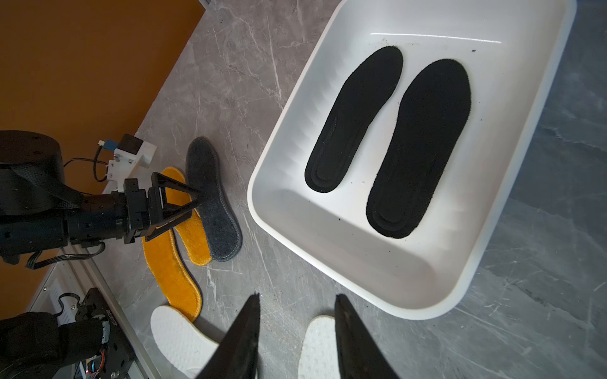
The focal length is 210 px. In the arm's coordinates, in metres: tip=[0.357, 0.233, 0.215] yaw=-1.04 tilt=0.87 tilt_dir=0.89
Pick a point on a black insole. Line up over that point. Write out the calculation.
Black insole: pixel (370, 86)
Going straight down, the gripper lands at: (348, 285)
Gap right in the picture: about 0.040 m
Gap up in the picture: about 0.256 m
Picture right, in the arm's axes = (cos(yaw), sin(yaw)) = (cos(-1.04), sin(-1.04)) = (0.506, -0.862)
Picture up, in the arm's axes = (-sin(yaw), cos(yaw)) = (0.862, 0.506)
Move = gap right * picture right + gap up * picture up = 0.040 * (0.506, -0.862) + 0.256 * (0.862, 0.506) = (0.241, 0.095) m
New position = tip + move = (0.357, 0.233) + (0.241, 0.095) = (0.598, 0.328) m
Distance to move = sqrt(0.241^2 + 0.095^2) = 0.259 m
Lined up already (within 0.02 m)? 0.259 >= 0.02, so no
